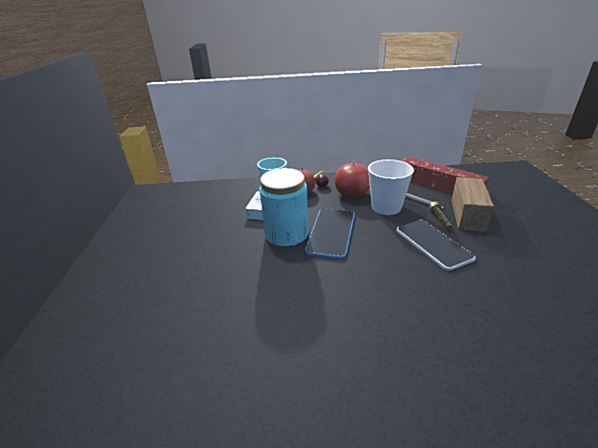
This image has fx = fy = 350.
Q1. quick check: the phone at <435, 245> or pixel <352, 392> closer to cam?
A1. Pixel <352, 392>

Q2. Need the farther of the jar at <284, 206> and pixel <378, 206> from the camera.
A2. Pixel <378, 206>

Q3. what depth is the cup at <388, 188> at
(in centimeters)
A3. 71.2 centimeters

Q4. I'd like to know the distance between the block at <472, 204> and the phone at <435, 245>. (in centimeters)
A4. 10.7 centimeters

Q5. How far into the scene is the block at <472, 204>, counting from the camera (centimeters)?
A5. 66.6 centimeters

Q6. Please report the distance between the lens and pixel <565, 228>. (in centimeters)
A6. 69.0 centimeters

